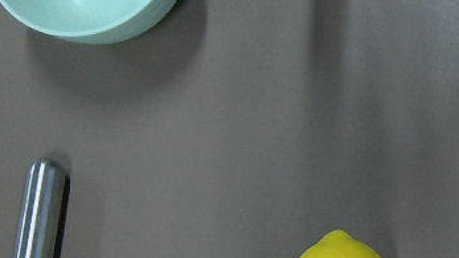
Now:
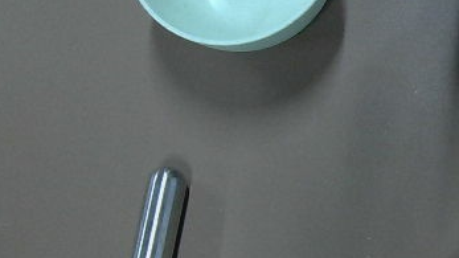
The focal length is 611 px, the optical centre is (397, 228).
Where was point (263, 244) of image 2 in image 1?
[142, 224]
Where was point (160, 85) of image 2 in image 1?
[37, 84]
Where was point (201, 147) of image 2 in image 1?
[78, 138]
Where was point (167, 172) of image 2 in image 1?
[44, 163]
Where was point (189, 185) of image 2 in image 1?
[69, 175]
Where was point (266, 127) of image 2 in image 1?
[138, 114]
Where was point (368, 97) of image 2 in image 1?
[232, 78]
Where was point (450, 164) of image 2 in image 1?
[312, 134]
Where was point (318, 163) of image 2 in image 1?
[189, 143]
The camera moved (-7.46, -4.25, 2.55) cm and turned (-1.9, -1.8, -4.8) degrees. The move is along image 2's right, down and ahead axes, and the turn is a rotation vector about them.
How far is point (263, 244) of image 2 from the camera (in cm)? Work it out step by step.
Same point in image 1: (142, 224)
Lens distortion: small
Corrected for the turn = (142, 224) rotated by (1.9, 1.8, 4.8) degrees = (166, 184)
Parallax in x = 166 - 263 = -97 px
Pixels from centre = 166 - 397 = -231 px
Depth = (focal length × move right - pixels from centre × move ahead) / parallax = (611 × (-7.46) - (-231) × 2.55) / (-97) = (-4558.06 - (-589.05)) / (-97) = -3969.01 / (-97) = 40.9 cm
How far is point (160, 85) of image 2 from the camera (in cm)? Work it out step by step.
Same point in image 1: (37, 84)
Lens distortion: small
Corrected for the turn = (37, 84) rotated by (1.9, 1.8, 4.8) degrees = (73, 36)
Parallax in x = 73 - 160 = -87 px
Pixels from centre = 73 - 397 = -324 px
Depth = (focal length × move right - pixels from centre × move ahead) / parallax = (611 × (-7.46) - (-324) × 2.55) / (-87) = (-4558.06 - (-826.2)) / (-87) = -3731.86 / (-87) = 42.9 cm
